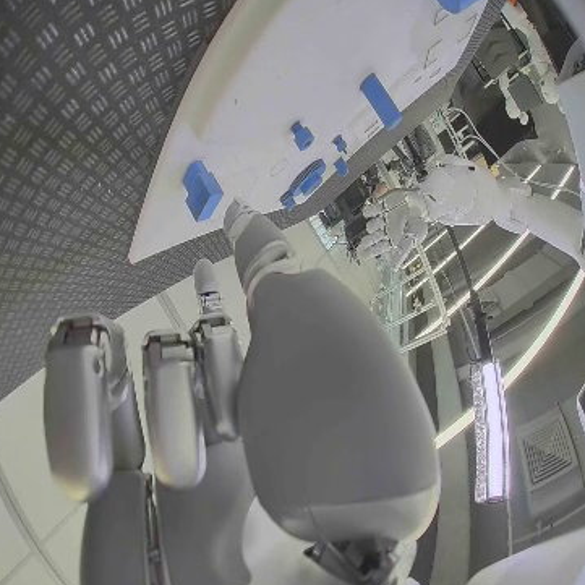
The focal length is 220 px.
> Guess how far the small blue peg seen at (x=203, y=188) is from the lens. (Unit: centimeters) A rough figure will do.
12 cm
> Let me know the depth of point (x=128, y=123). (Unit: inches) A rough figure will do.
3 in
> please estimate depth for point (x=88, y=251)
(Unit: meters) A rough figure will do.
0.10 m
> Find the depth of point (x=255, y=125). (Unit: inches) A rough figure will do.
4 in
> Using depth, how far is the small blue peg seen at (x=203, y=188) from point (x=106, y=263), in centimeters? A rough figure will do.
10 cm
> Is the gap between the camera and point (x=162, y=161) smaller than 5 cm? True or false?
false
